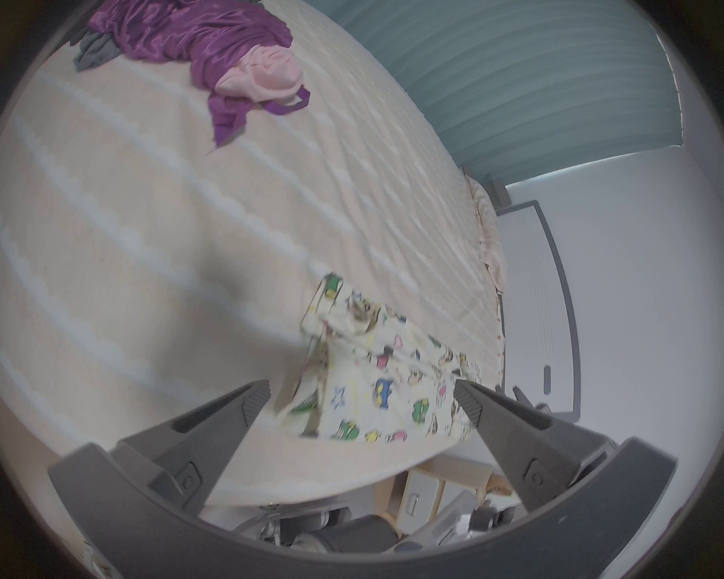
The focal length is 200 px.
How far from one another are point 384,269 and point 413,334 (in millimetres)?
115

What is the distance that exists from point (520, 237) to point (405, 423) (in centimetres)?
148.6

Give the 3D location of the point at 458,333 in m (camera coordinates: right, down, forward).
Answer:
(0.256, 0.115, 0.475)

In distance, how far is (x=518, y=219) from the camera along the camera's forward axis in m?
1.17

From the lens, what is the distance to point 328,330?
195 mm

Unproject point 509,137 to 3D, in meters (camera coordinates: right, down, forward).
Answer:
(1.116, -1.142, 1.005)

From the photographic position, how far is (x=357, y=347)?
20.2cm

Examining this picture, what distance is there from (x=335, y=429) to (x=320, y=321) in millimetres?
105

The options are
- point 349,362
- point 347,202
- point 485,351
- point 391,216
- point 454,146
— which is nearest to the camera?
point 349,362

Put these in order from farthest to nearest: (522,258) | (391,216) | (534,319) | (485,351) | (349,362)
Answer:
(522,258) → (534,319) → (485,351) → (391,216) → (349,362)

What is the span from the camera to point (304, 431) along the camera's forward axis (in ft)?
0.45

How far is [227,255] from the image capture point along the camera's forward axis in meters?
0.15

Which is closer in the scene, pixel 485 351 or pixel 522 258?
pixel 485 351

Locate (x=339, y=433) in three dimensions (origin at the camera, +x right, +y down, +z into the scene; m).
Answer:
(-0.020, 0.140, 0.164)

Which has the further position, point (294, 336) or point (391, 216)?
point (391, 216)

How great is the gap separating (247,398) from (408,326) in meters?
0.27

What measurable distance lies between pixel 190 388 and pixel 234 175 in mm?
193

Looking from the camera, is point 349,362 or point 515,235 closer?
point 349,362

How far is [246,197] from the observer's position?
0.16 meters

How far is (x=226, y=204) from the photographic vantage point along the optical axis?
150 millimetres

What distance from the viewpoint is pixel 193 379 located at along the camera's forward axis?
0.360ft

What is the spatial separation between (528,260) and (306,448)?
4.929 ft

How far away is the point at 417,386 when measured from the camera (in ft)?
0.92
